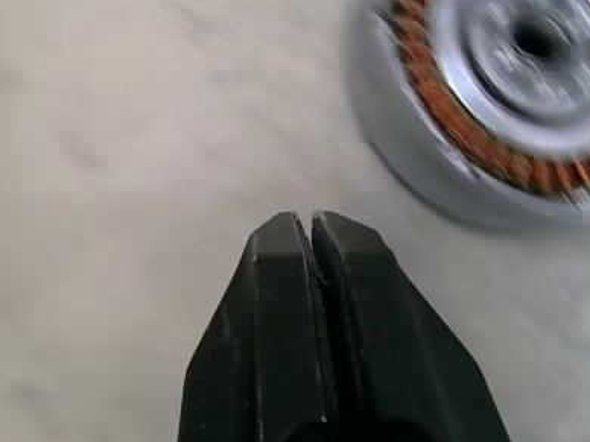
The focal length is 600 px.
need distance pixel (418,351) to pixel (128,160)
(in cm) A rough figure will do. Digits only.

9

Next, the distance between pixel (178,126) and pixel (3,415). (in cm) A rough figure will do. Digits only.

7

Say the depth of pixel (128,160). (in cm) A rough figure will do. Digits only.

14

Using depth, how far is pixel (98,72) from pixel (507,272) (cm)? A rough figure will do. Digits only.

11

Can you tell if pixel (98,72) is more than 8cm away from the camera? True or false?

True

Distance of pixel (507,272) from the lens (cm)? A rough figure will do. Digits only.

16

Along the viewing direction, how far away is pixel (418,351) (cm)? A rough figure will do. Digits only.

7

